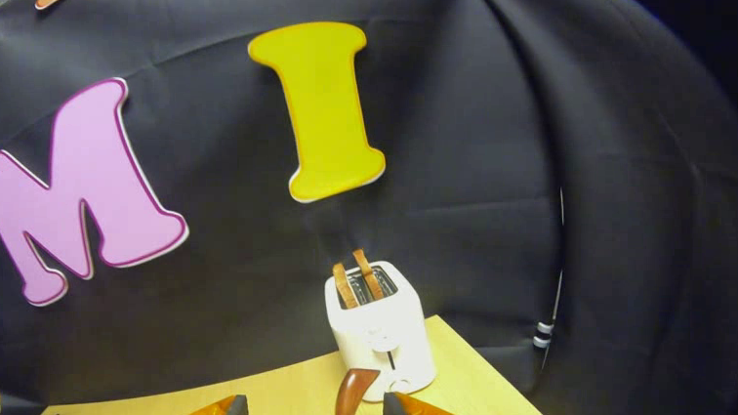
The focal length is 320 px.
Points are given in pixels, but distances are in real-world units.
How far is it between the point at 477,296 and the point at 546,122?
400 millimetres

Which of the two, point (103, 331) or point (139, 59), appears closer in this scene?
point (139, 59)

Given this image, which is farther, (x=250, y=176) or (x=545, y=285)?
(x=545, y=285)

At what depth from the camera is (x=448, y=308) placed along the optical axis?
579 millimetres

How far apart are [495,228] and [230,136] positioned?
461mm

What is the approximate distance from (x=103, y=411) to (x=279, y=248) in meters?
0.615

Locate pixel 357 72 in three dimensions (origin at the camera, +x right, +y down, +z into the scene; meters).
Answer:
(-0.005, -0.235, 0.442)

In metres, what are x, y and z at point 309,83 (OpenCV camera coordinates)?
(-0.072, -0.203, 0.410)

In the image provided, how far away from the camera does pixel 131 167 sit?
0.326 m

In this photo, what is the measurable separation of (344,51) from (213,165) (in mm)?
271

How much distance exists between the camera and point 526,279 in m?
0.552

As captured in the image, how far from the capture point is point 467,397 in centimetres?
34.3

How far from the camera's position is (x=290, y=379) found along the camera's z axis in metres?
0.465

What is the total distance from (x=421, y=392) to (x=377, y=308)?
17.0 centimetres

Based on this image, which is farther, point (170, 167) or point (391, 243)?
point (391, 243)

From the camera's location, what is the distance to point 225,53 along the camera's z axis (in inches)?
14.00

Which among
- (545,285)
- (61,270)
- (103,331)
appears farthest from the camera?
(545,285)

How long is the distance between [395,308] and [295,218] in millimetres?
211

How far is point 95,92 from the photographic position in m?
0.283

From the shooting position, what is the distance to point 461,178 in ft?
1.709

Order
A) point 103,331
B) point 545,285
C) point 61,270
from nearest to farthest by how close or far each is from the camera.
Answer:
1. point 61,270
2. point 103,331
3. point 545,285

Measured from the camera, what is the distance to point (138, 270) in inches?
14.15

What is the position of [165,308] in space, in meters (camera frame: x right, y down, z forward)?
(-0.320, 0.172, 0.395)
